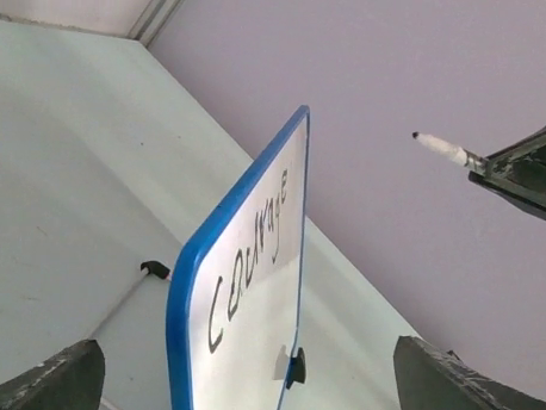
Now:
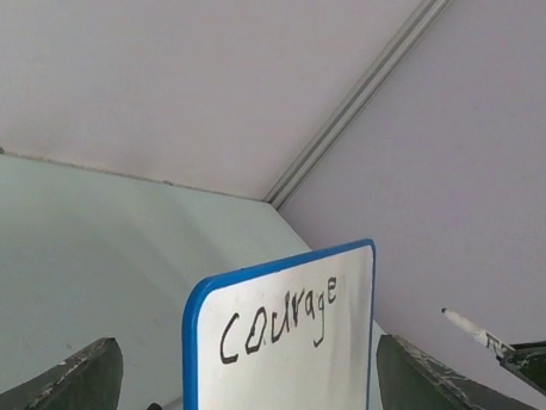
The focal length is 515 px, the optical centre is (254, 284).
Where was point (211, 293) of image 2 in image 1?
[200, 267]
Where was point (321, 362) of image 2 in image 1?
[278, 278]
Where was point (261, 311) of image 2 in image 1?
[238, 256]
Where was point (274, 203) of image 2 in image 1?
[143, 39]
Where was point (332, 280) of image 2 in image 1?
[284, 175]
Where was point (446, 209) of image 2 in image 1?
[347, 47]
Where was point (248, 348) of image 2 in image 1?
[230, 313]
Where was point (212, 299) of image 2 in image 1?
[201, 273]
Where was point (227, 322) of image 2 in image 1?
[213, 294]
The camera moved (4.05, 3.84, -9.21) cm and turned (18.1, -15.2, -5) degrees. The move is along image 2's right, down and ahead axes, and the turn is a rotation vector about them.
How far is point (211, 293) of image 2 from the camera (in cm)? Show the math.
Match in image 1: (200, 267)
Lens distortion: small
Corrected for the turn = (200, 267) rotated by (-18.1, 15.2, 5) degrees = (333, 436)
Parallax in y = 436 - 293 = 143 px
Pixels from centre = 436 - 284 = 152 px
Depth = (focal length * move down - pixels from centre * move ahead) / parallax = (515 * 3.84 - 152 * (-9.21)) / 143 = (1977.6 - (-1399.92)) / 143 = 3377.52 / 143 = 23.6 cm
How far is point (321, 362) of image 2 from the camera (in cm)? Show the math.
Match in image 1: (278, 278)
Lens distortion: small
Corrected for the turn = (278, 278) rotated by (-18.1, 15.2, 5) degrees = (419, 459)
Parallax in x = 419 - 321 = 98 px
Pixels from centre = 419 - 254 = 165 px
Depth = (focal length * move right - pixels from centre * move ahead) / parallax = (515 * 4.05 - 165 * (-9.21)) / 98 = (2085.75 - (-1519.65)) / 98 = 3605.4 / 98 = 36.8 cm
